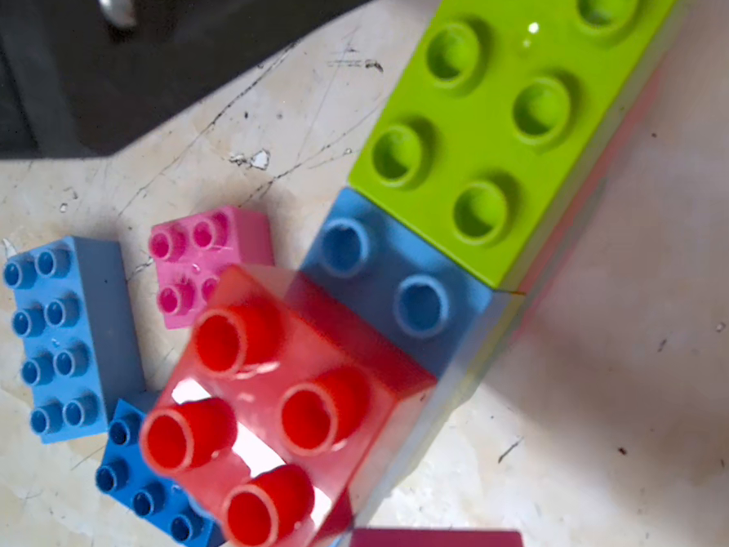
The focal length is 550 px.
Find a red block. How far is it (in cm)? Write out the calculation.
Location: (284, 416)
Endpoints: (213, 516), (345, 307)
Apparent span = √((345 - 213)² + (516 - 307)²) = 247 px
Physical span ≈ 4.3 cm
Depth = focal length · physical span / apparent span = 550 · 4.3 / 247 = 9.6 cm
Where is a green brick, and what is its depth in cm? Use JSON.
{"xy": [556, 21], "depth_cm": 9.1}
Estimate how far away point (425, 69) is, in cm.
9.5
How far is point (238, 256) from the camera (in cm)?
16.9
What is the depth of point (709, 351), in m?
0.149
